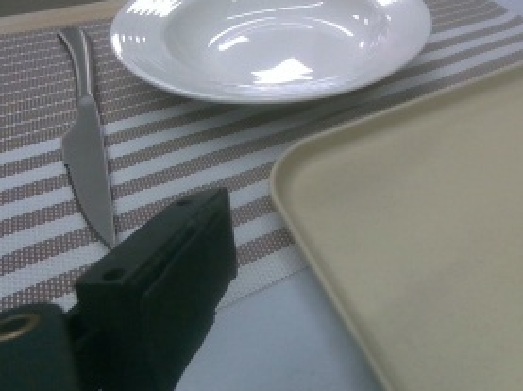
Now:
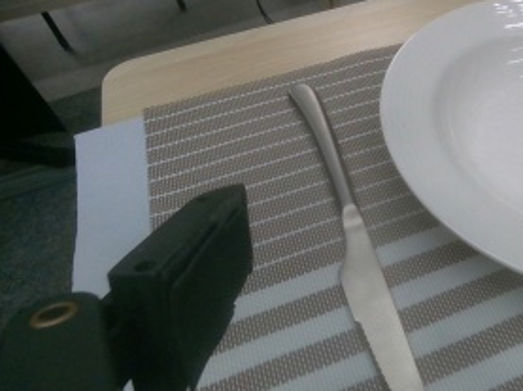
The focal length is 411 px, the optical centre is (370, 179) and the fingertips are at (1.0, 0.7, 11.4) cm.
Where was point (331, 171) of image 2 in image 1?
[81, 79]
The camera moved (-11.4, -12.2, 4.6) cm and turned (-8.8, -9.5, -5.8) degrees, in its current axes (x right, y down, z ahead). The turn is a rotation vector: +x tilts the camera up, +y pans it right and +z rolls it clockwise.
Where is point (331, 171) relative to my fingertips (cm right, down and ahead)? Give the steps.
Same point in image 1: (81, 79)
Lens distortion: small
Corrected for the turn = (81, 79) rotated by (8.8, 9.5, 5.8) degrees = (175, -3)
Disparity in y = -3 − 171 = -174 px
Pixels from centre = -3 − 179 = -182 px
Depth = (focal length × move down − pixels from centre × move ahead) / disparity = (411 × (-12.2) − (-182) × 4.6) / (-174) = (-5014.2 − (-837.2)) / (-174) = -4177 / (-174) = 24.0 cm
Right of the camera = (x − centre x) × depth / focal length = (331 − 370) × 24.0 / 411 = -2.3 cm
Down from the camera = (y − centre y) × depth / focal length = (171 − 179) × 24.0 / 411 = -0.5 cm
Offset = (right, down, depth) − fingertips = (-2.3, -0.5, 24.0) − (1.0, 0.7, 11.4) = (-3.3, -1.2, 12.6) cm
If I closed now, would that point be between the fingertips? no
